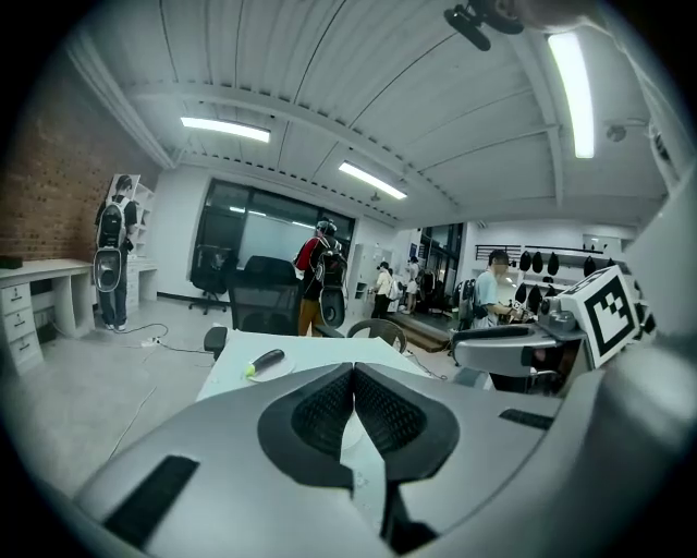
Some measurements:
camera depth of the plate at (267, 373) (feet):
1.3
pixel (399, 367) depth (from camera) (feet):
1.9
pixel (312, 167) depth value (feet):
8.5
